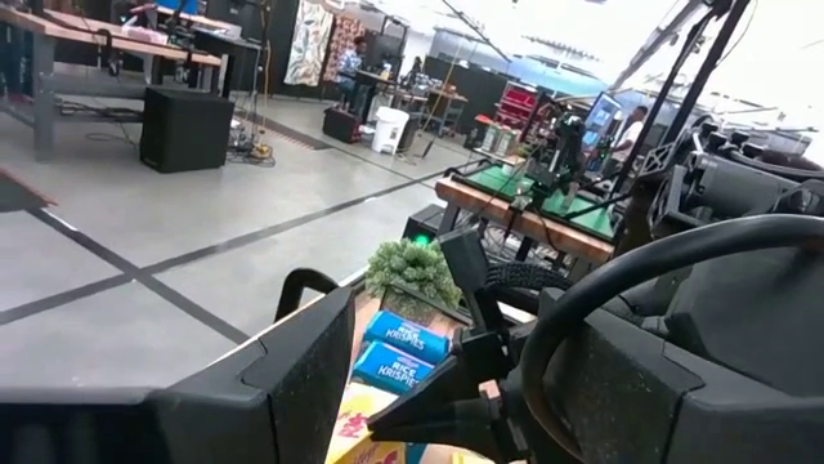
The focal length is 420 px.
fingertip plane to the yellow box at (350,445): 0.103m
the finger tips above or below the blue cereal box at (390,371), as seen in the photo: Above
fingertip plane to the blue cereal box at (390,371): 0.174m
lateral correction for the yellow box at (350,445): Left
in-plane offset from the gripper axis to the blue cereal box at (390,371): 0.030m to the left / 0.156m down
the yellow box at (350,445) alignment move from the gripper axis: 0.051m to the left / 0.156m down
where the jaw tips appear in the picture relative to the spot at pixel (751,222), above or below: Below
